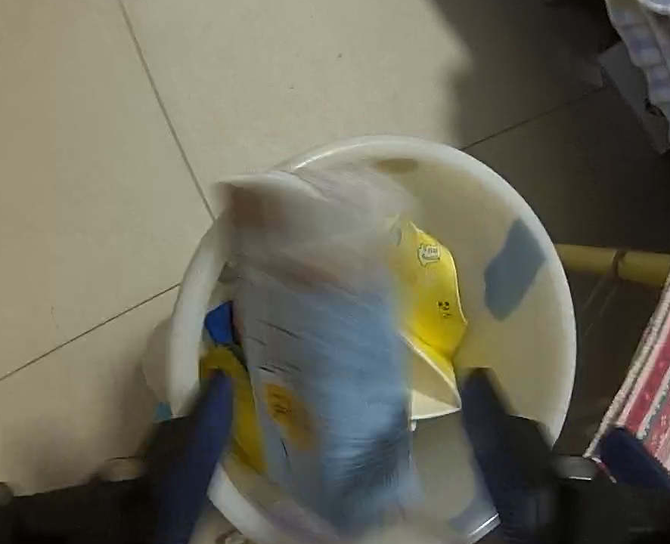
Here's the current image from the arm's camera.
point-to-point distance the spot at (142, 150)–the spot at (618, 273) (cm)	49.9
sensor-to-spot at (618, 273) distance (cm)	40.4
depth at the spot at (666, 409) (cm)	21.1
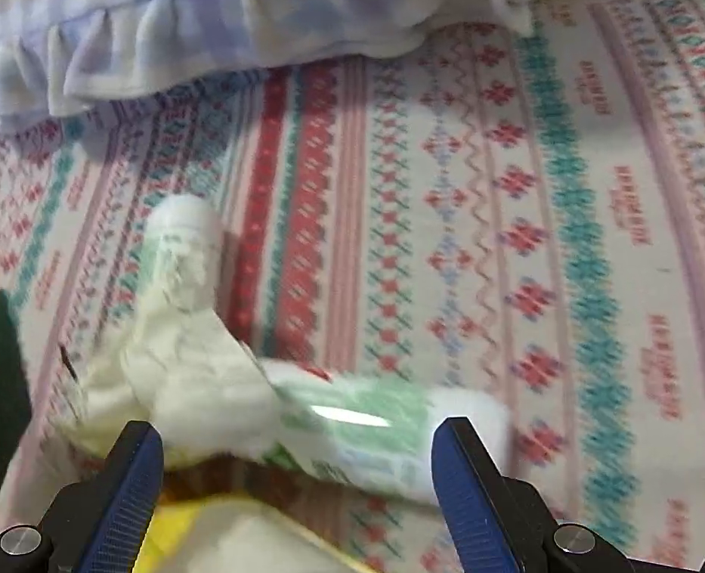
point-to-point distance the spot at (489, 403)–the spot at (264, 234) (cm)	12.8
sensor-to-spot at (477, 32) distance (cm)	24.4
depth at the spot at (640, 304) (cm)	17.0
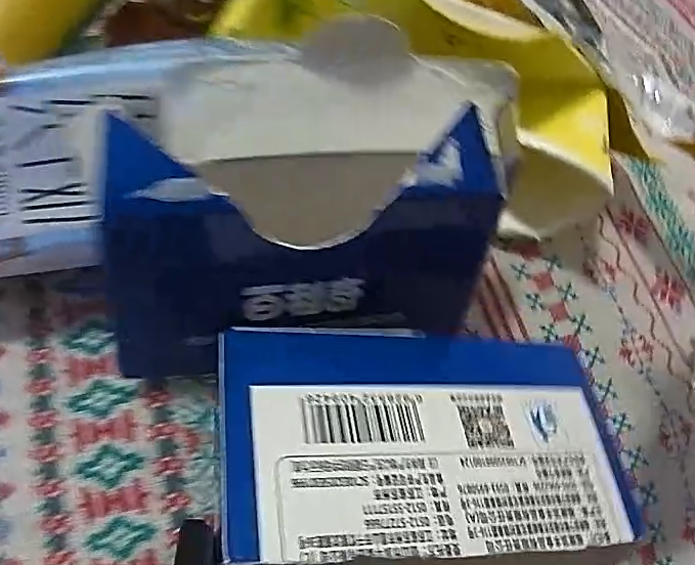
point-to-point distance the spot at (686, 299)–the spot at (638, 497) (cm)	8.4
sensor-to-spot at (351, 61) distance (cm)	13.5
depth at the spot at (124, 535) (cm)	12.7
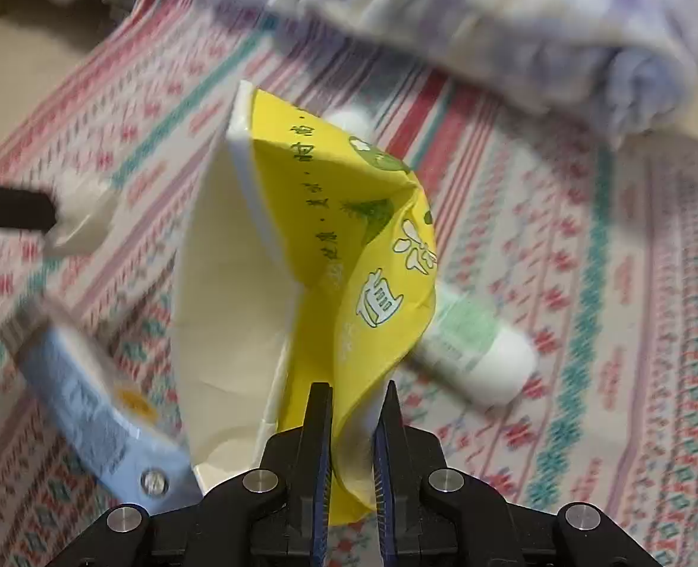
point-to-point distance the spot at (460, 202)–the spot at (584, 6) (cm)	15.2
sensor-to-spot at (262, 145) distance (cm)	8.7
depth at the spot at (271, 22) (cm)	28.9
